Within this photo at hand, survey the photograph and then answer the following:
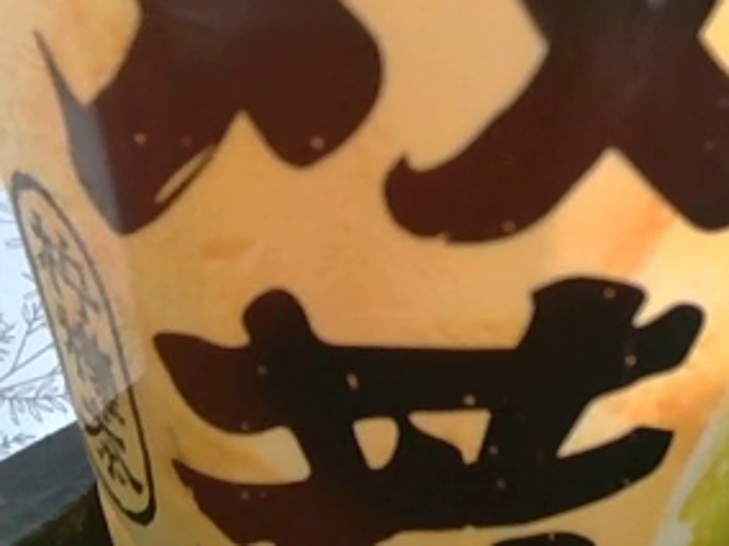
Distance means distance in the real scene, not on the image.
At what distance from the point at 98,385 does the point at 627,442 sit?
36mm

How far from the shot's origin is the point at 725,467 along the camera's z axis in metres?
0.068

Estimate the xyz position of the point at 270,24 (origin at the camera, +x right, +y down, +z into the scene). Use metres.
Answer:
(-0.005, -0.012, 0.049)

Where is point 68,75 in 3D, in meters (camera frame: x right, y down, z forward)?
(-0.016, -0.011, 0.055)

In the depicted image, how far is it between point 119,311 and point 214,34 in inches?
0.83

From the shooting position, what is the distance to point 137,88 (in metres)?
0.053

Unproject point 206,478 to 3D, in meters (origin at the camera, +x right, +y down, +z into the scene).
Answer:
(-0.010, 0.014, 0.068)

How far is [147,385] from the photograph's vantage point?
66 millimetres

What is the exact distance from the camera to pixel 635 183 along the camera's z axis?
0.174 feet

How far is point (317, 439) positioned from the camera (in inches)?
2.47

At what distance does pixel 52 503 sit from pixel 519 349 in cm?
4.5

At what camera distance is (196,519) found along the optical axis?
2.80 inches

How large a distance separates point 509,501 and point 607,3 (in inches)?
1.28

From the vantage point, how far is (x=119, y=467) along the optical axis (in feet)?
0.248

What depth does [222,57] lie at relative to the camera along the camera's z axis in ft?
0.166

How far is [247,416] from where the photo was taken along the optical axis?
2.49 inches

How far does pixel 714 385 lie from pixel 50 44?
0.044 metres

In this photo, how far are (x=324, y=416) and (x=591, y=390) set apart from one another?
1.6cm
